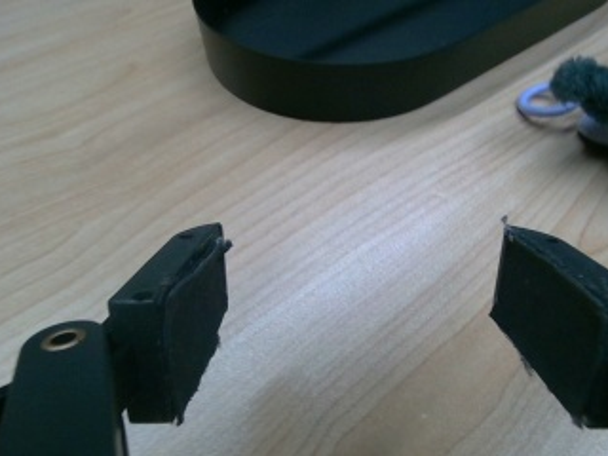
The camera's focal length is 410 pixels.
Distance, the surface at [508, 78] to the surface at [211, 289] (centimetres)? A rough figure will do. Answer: 20 cm.
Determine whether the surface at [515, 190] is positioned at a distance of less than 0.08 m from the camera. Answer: No.
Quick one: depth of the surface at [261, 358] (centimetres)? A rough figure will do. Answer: 13 cm.
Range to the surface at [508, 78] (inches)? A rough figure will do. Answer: 8 in.
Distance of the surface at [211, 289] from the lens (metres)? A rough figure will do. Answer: 0.09 m.
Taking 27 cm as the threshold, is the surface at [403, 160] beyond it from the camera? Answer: No.
